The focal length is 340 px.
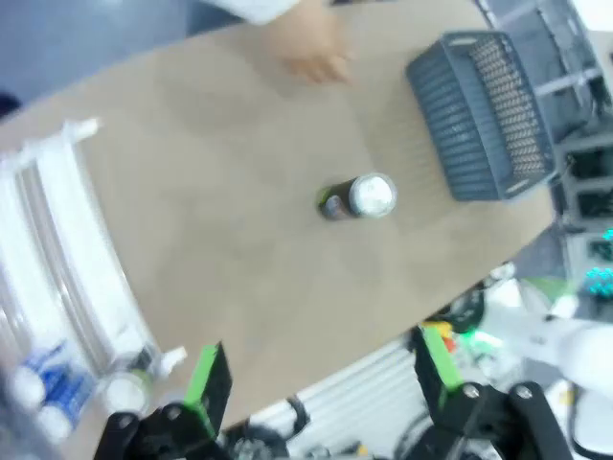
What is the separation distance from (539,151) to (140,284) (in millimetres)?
784

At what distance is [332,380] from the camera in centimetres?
70.8

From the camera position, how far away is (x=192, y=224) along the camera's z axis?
47.2 cm

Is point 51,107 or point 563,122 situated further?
point 563,122

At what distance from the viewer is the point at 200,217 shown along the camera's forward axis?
1.560 ft

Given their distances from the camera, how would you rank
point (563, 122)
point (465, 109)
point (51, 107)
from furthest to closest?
point (563, 122) → point (465, 109) → point (51, 107)

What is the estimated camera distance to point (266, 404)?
517mm

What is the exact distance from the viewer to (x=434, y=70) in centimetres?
52.9

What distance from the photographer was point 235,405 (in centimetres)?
49.9

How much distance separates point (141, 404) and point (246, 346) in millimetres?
206

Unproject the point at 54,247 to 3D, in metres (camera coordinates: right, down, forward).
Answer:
(-0.370, -0.001, 0.398)

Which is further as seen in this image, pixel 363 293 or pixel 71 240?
pixel 363 293

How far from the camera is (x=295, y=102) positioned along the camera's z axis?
20.30 inches

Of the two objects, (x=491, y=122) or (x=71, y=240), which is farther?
(x=491, y=122)

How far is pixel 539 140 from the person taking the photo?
593 mm

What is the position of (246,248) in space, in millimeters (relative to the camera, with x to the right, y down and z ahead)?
(-98, 1, 499)

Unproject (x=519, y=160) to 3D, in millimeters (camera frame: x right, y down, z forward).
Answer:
(457, -195, 659)

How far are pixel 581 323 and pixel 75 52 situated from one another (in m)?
1.917

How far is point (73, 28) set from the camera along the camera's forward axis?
3.314 feet

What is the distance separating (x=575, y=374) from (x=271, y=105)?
29.33 inches

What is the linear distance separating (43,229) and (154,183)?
7.28 inches

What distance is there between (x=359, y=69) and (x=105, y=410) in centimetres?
70.6

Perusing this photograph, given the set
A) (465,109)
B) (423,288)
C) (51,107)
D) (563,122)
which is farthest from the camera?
(563,122)
